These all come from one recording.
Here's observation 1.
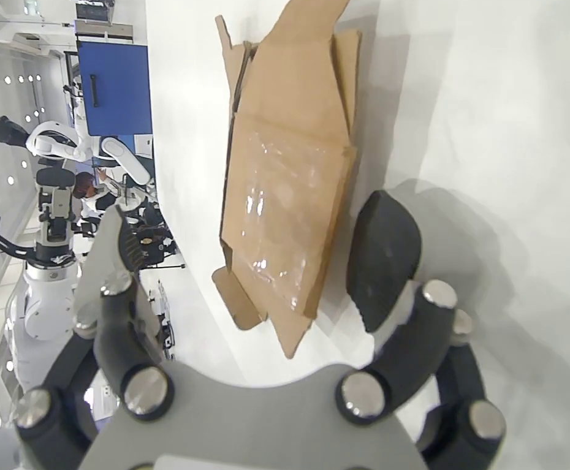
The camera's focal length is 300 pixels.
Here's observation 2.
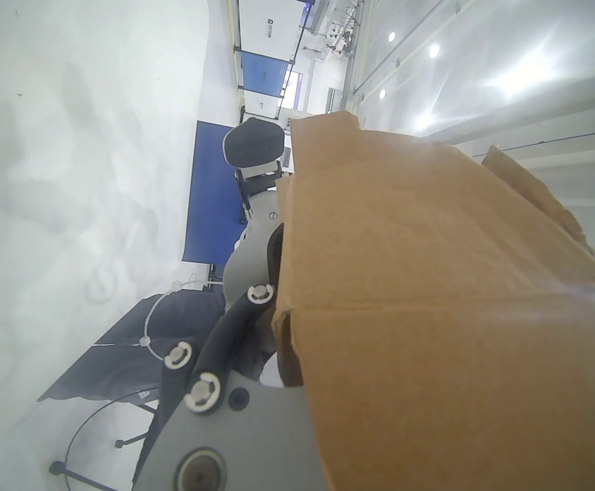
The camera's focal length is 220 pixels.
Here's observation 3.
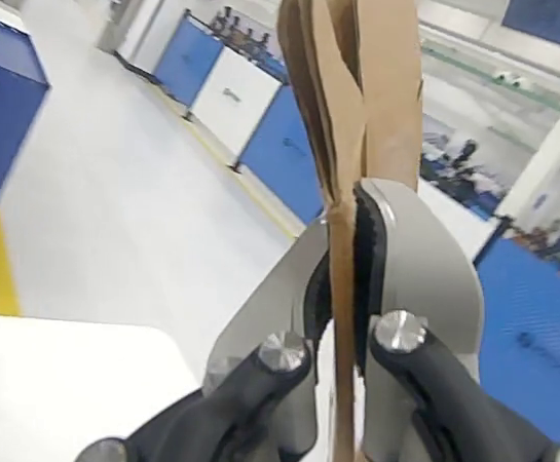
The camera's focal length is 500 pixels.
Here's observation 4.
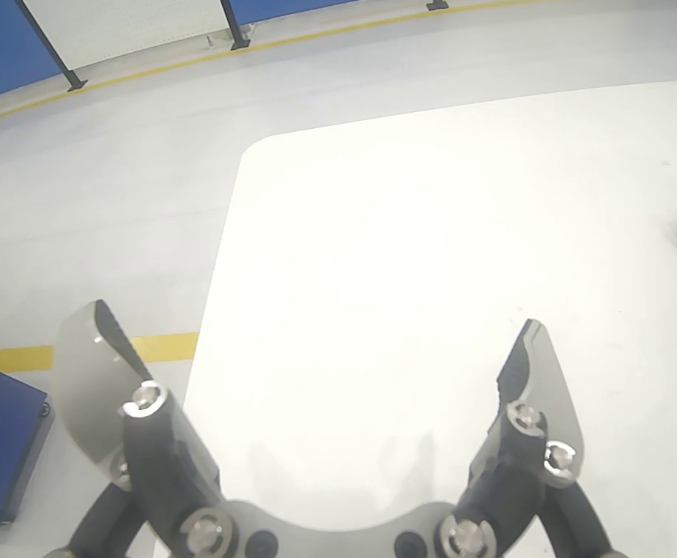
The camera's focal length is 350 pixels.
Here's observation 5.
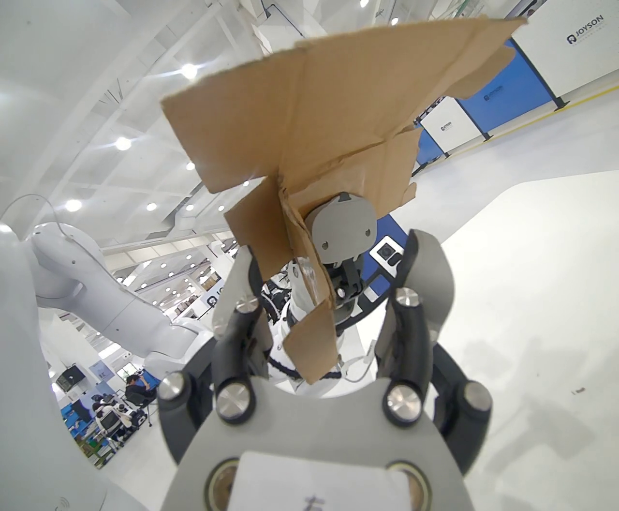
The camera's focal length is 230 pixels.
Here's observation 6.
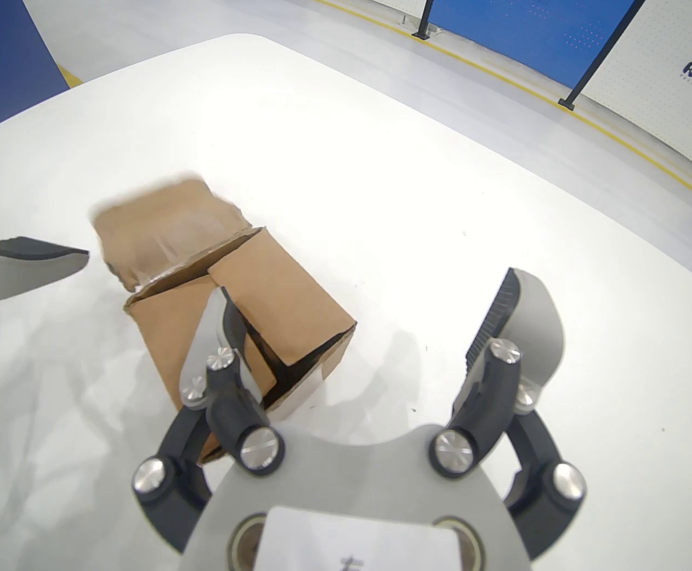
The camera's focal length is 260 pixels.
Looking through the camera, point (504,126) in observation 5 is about 3.78 m away.
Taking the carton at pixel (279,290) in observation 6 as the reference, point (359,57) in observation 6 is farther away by 1.77 m.
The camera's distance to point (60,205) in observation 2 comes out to 0.17 m.
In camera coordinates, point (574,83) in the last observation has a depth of 1.89 m.
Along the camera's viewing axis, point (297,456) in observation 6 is 0.06 m out.
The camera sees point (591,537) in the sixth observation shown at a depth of 0.17 m.
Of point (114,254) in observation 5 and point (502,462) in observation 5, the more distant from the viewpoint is point (114,254) in observation 5.
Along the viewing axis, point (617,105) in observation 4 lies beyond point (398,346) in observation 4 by 0.17 m.
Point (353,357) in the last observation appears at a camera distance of 0.20 m.
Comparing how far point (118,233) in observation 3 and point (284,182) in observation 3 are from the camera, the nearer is point (118,233) in observation 3.
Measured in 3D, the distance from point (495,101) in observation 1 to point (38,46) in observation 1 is 8.22 m.
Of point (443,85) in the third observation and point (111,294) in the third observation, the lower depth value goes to point (111,294) in the third observation.
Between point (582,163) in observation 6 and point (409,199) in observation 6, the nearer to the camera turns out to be point (409,199) in observation 6.
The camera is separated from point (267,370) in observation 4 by 0.31 m.
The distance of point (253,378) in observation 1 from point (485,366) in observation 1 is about 0.22 m.
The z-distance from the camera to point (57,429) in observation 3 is 0.73 m.
